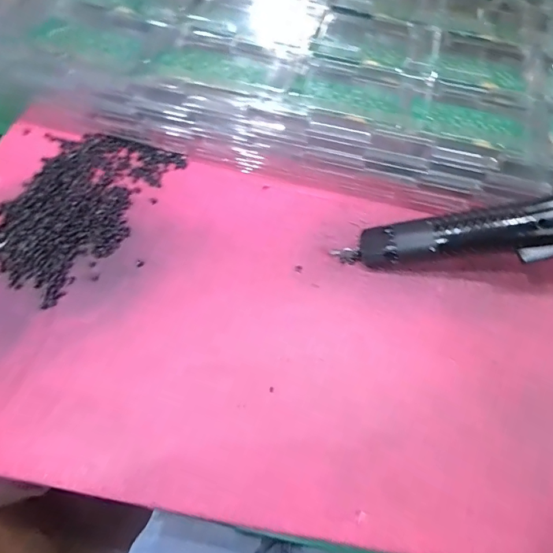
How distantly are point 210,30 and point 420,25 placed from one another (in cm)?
20.3

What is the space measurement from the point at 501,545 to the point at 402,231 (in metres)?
0.213

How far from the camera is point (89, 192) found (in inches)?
16.02

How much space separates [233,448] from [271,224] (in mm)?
170

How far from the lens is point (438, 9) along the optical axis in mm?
374

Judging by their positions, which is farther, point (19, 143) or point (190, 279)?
point (19, 143)

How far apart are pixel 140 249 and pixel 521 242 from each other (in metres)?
0.304

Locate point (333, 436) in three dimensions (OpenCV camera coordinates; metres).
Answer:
(0.043, 0.108, 0.324)

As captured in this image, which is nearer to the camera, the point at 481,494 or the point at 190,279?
the point at 481,494

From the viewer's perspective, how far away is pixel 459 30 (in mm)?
366

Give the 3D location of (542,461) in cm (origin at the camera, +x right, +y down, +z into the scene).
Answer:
(18.4, 12.5, 29.7)

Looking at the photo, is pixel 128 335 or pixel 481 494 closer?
pixel 481 494

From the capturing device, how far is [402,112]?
0.330 meters

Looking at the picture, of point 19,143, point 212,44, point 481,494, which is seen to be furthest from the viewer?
point 19,143

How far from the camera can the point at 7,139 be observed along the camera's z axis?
43.6 centimetres

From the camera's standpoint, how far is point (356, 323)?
13.73 inches

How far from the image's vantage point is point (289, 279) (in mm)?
363

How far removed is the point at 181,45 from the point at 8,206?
0.660 feet

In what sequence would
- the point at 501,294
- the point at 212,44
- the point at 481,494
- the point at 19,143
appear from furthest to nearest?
the point at 19,143 → the point at 212,44 → the point at 501,294 → the point at 481,494

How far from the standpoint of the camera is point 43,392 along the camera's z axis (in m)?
0.356

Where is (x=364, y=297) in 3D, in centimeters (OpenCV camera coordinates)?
(7.4, 1.5, 35.5)

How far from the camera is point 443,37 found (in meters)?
0.364

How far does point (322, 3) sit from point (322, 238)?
0.771 feet
